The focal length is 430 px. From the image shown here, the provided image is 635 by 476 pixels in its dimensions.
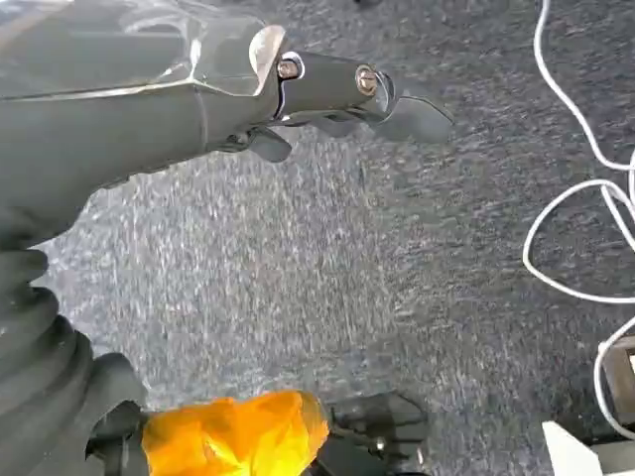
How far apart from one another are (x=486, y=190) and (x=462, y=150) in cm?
6.4

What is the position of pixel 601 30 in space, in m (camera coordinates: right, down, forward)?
(0.371, -0.272, 0.528)

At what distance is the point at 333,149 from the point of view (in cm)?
61.2

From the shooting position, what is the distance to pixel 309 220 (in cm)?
60.7

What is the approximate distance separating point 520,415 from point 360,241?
0.962 feet

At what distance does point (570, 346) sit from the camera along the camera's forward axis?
49.1cm

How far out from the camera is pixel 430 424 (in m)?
0.522

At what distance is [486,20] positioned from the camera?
57.3 centimetres

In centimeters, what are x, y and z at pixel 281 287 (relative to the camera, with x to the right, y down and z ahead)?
(-5.0, 6.9, 60.4)

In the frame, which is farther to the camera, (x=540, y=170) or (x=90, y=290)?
(x=90, y=290)

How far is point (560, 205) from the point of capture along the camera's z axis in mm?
517

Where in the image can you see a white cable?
(610, 197)

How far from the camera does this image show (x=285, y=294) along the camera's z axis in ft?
1.973

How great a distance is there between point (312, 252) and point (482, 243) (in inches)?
9.04

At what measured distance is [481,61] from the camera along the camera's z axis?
568 mm

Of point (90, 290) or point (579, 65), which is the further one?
point (90, 290)

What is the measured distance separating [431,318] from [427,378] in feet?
0.247

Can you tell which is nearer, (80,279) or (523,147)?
(523,147)
